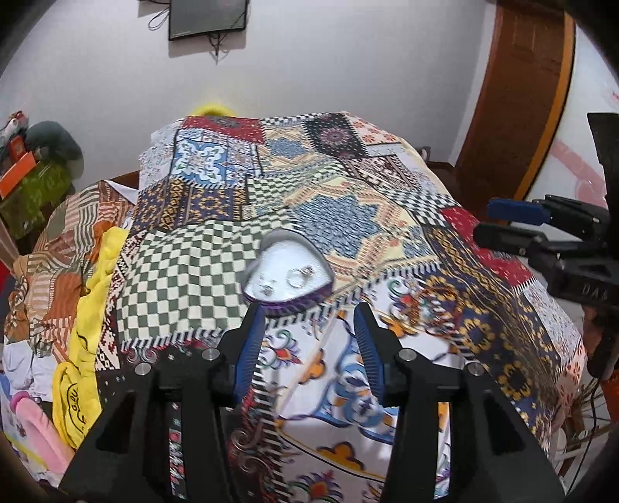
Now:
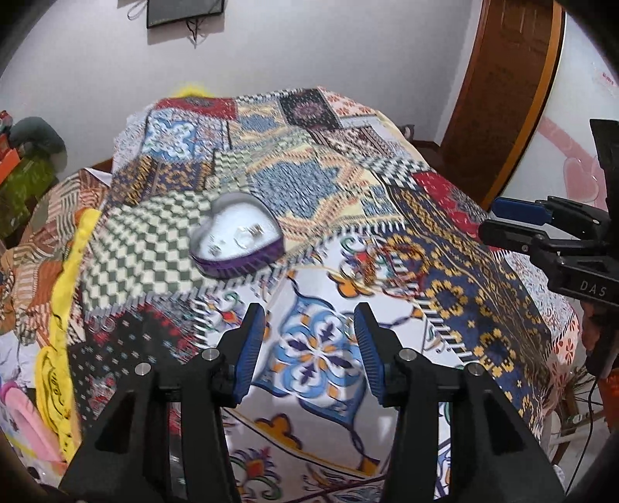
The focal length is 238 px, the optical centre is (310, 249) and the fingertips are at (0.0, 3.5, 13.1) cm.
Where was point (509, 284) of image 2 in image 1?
[526, 317]
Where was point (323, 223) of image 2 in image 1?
[368, 264]
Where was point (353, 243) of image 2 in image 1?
[398, 286]
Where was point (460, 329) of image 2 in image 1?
[488, 362]
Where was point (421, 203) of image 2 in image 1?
[451, 241]
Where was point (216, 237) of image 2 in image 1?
[266, 276]
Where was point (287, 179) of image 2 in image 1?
[328, 215]
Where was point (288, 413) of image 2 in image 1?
[350, 441]
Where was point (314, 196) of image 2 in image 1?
[356, 235]
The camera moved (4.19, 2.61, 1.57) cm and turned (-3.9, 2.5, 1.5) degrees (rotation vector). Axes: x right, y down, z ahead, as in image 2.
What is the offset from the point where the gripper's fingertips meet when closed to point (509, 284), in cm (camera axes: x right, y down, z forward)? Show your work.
Same point in image 1: (526, 317)
Lens distortion: too large to triangulate
Depth ≈ 21.4 cm
Right of the camera ≈ 24.5 cm
Down from the camera ≈ 4.4 cm
Offset = (right, down, depth) − fingertips = (24.5, 4.4, 21.4) − (0.0, 3.5, 13.1) = (24.5, 0.9, 8.3) cm
Would closing now pinch that exact spot? no
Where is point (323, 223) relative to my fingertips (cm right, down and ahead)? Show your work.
Same point in image 1: (368, 264)
Lens distortion: small
With the camera's turn undone = (368, 264) rotated by (3.9, -2.5, -1.5) degrees = (357, 246)
Shift in x = 357 − 323 = 34 px
Pixels from centre = 357 − 310 = 47 px
Depth = (focal length × move right − pixels from centre × move ahead) ÷ shift = (238 × 4.19 − 47 × 1.57) ÷ 34 = (997.22 − 73.79) ÷ 34 = 923.43 ÷ 34 = 27.2 cm
Right of the camera = (x − centre x) × depth ÷ focal length = (323 − 310) × 27.2 ÷ 238 = 1.5 cm
Down from the camera = (y − centre y) × depth ÷ focal length = (223 − 249) × 27.2 ÷ 238 = -3.0 cm
Offset = (right, down, depth) − fingertips = (1.5, -3.0, 27.2) − (0.0, 3.5, 13.1) = (1.5, -6.5, 14.1) cm
Would closing now pinch that exact spot? no
